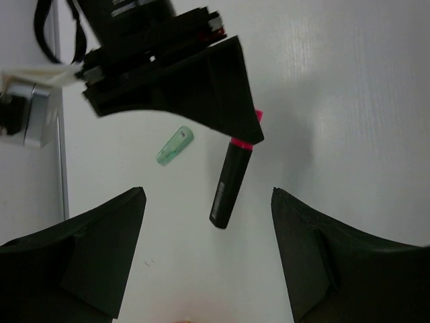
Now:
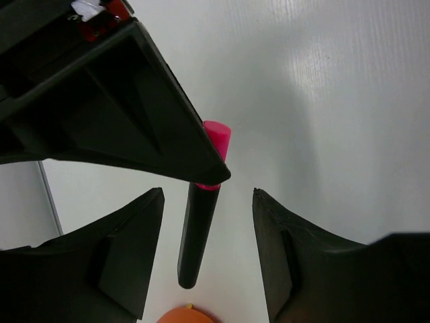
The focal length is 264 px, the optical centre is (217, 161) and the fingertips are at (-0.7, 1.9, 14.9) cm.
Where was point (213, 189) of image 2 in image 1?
[249, 149]
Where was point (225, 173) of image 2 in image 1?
[260, 136]
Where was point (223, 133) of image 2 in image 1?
[260, 111]
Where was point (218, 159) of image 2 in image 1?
[259, 125]
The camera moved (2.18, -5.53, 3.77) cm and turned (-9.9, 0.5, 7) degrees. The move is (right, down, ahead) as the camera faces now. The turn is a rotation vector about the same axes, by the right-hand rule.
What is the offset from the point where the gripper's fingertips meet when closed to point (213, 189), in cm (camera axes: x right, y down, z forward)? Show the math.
In image 1: (249, 149)
Lens distortion: small
With the camera's turn undone = (249, 149) rotated by (9.9, -0.5, -7) degrees = (243, 99)
Shift in y = 99 - 189 = -90 px
Pixels from centre = 99 - 161 = -62 px
Depth = (focal length * move down - pixels from centre * move ahead) / shift = (264 * (-5.53) - (-62) * 3.77) / (-90) = (-1459.92 - (-233.74)) / (-90) = -1226.18 / (-90) = 13.6 cm
Right of the camera = (x - centre x) * depth / focal length = (213 - 217) * 13.6 / 264 = -0.2 cm
Down from the camera = (y - centre y) * depth / focal length = (189 - 161) * 13.6 / 264 = 1.4 cm
Offset = (right, down, depth) - fingertips = (-0.2, 1.4, 13.6) - (-0.7, 1.9, 14.9) = (0.5, -0.5, -1.3) cm
Would closing now pinch that exact spot? maybe
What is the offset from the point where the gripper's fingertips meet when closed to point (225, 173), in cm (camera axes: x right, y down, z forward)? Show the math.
In image 1: (260, 136)
Lens distortion: small
With the camera's turn undone = (260, 136) rotated by (9.9, -0.5, -7) degrees = (253, 84)
Shift in y = 84 - 173 = -89 px
Pixels from centre = 84 - 161 = -77 px
Depth = (focal length * move down - pixels from centre * move ahead) / shift = (264 * (-5.53) - (-77) * 3.77) / (-89) = (-1459.92 - (-290.29)) / (-89) = -1169.63 / (-89) = 13.1 cm
Right of the camera = (x - centre x) * depth / focal length = (225 - 217) * 13.1 / 264 = 0.4 cm
Down from the camera = (y - centre y) * depth / focal length = (173 - 161) * 13.1 / 264 = 0.6 cm
Offset = (right, down, depth) - fingertips = (0.4, 0.6, 13.1) - (-0.7, 1.9, 14.9) = (1.1, -1.3, -1.8) cm
Would closing now pinch that exact spot? no
